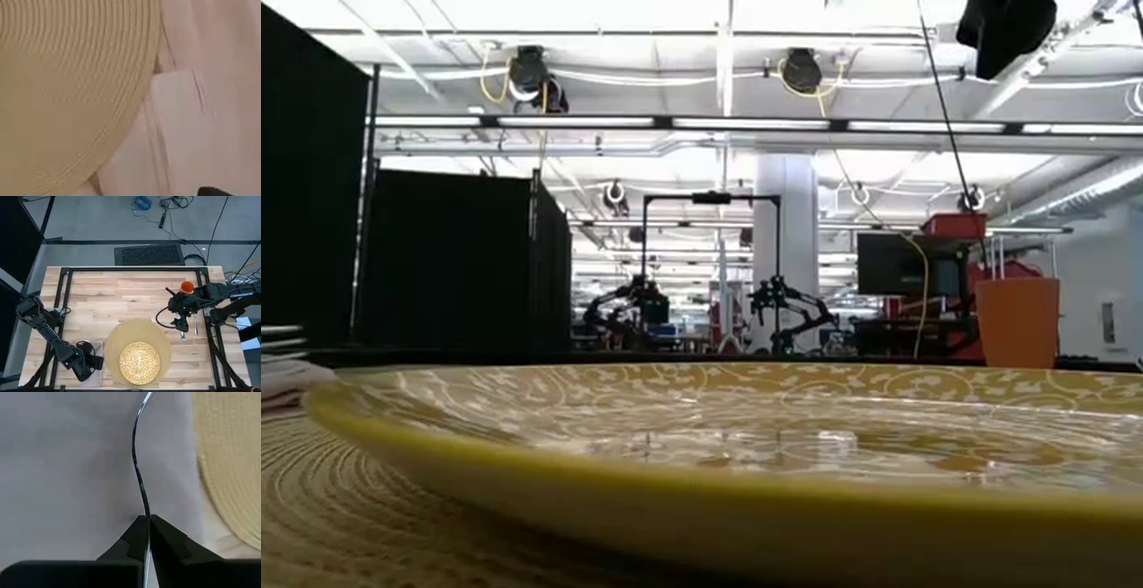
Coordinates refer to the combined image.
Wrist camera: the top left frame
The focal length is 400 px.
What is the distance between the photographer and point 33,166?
1.070 feet

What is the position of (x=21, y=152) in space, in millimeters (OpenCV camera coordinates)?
(-93, 46, 327)

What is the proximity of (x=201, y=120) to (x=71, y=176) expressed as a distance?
11.4cm

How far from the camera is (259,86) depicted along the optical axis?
1.121 feet

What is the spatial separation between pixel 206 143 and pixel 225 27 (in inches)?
3.75

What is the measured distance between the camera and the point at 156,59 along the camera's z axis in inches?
13.51

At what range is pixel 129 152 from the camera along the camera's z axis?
331 millimetres

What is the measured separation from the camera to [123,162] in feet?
1.082

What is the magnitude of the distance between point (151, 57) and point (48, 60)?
86 millimetres

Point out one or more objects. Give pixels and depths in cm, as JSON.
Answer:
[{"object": "placemat", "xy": [75, 69], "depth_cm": 33.9}]

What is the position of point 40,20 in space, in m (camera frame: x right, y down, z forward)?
(-0.079, -0.067, 0.345)

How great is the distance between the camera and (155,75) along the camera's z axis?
1.120 feet

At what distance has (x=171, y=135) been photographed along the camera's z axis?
334 millimetres

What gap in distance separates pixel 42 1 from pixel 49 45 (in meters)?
0.039

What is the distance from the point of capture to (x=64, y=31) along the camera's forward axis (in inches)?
13.54
